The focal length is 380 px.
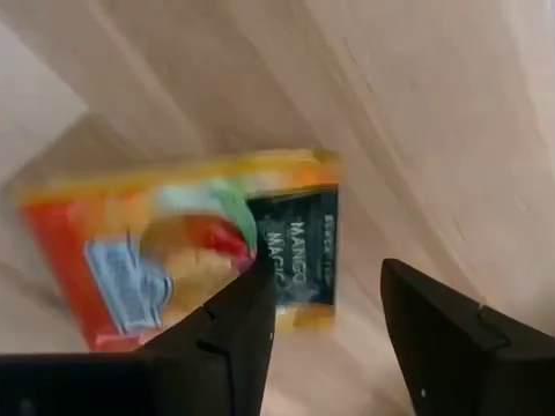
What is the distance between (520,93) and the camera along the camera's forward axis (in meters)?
0.095

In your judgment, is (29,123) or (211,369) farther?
(29,123)

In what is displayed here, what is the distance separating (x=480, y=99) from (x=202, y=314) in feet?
0.283

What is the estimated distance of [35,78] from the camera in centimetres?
8.1

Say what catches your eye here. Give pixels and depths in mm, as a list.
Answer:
- orange mango sachet (183, 247): 104 mm

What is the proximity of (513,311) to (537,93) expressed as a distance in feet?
0.296

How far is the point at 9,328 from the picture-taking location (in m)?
0.116

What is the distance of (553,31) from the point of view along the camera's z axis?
8.8 centimetres

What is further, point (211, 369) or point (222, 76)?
point (222, 76)

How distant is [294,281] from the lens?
0.116 metres

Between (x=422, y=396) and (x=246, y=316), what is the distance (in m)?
0.043

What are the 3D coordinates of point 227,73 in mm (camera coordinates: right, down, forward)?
(-11, -30, 85)

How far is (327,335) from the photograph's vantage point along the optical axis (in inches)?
5.35

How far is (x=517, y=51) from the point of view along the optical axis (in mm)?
89

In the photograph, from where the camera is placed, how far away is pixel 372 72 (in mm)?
88

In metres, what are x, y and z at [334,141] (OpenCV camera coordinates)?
(0.015, -0.017, 0.097)

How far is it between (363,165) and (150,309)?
2.96 inches
